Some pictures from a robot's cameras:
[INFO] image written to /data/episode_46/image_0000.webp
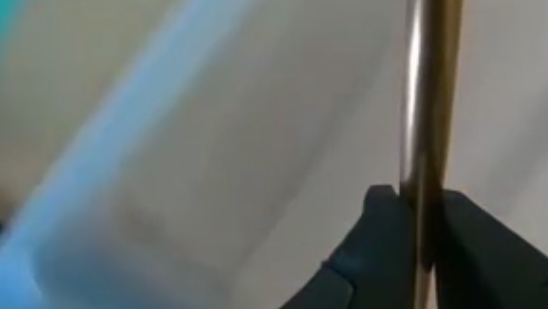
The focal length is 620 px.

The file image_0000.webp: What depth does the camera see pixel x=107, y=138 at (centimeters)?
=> 22.5
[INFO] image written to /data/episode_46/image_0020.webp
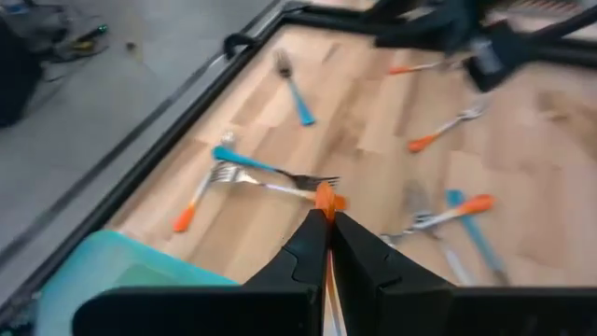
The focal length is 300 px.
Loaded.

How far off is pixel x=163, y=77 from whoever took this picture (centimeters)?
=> 208.3
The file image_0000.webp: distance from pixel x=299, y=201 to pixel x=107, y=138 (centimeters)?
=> 7.0
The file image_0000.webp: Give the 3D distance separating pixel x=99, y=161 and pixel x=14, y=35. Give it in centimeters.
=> 5.0
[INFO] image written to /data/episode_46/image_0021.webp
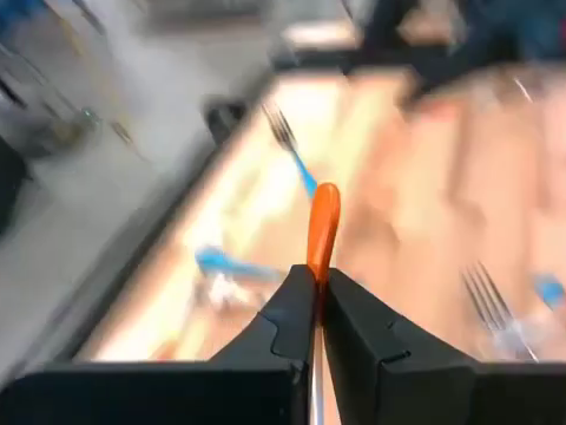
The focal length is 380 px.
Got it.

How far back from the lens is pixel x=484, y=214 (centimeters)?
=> 39.2
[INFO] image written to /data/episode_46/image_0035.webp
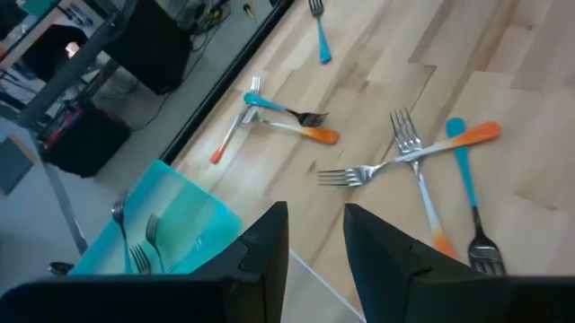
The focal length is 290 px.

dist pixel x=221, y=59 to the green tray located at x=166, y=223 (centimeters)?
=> 213.2
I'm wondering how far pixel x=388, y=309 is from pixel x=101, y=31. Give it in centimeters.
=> 280.7
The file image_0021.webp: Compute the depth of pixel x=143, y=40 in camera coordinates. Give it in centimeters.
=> 362.0
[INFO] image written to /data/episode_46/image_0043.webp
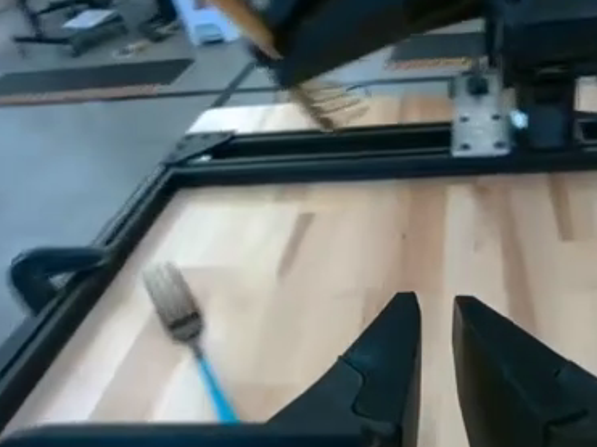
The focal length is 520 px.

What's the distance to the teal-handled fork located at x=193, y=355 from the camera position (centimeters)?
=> 37.1
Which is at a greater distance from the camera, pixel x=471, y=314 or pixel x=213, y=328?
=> pixel x=213, y=328
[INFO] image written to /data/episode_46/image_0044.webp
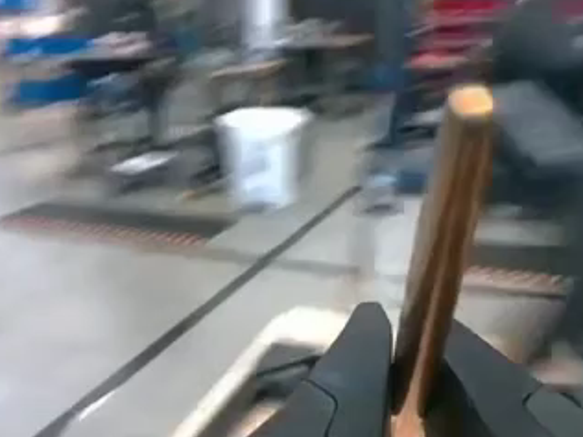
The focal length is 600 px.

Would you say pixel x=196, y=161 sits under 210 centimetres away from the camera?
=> Nope
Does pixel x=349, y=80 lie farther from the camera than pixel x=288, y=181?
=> Yep
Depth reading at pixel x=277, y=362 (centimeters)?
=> 58.9
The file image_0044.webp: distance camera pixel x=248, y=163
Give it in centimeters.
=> 376.7
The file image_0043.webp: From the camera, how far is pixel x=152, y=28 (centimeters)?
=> 398.0
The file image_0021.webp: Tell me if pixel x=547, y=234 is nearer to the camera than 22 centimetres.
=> Nope
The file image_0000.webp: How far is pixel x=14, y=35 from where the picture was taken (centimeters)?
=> 21.8
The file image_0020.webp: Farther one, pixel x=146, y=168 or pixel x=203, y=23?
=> pixel x=203, y=23
